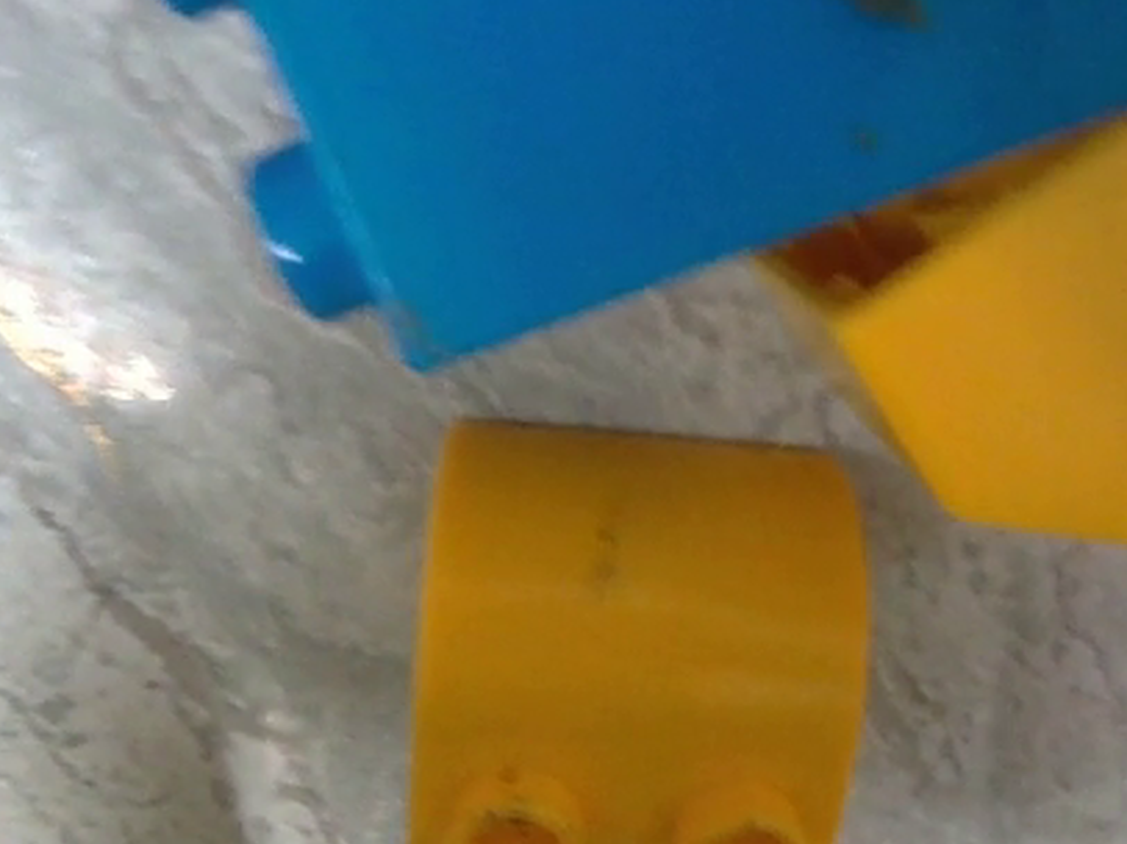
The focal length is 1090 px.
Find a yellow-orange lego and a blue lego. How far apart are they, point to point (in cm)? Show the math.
Yellow-orange lego: pixel (645, 626), depth ≈ 7.5 cm
Blue lego: pixel (584, 79), depth ≈ 4.9 cm
Gap across the image ≈ 2.7 cm
Depth gap = 7.5 − 4.9 = 2.6 cm
Straight-line distance = √(gap across the image² + depth gap²) = √(2.7² + 2.6²) = 3.7 cm
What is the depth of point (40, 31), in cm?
7.4
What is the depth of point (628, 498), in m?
0.08
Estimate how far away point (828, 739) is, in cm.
7.7
